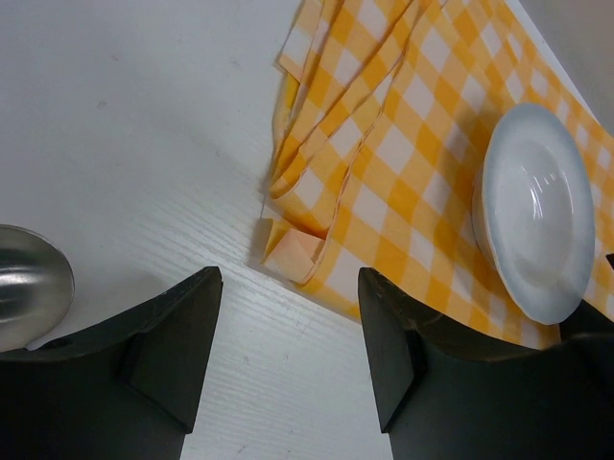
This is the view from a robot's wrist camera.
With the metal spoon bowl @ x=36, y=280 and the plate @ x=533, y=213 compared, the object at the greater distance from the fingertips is the plate.
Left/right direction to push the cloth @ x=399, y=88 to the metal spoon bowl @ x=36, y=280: left.
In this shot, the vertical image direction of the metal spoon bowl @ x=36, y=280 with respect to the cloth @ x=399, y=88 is down.
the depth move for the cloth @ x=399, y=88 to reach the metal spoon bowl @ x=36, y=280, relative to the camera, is closer
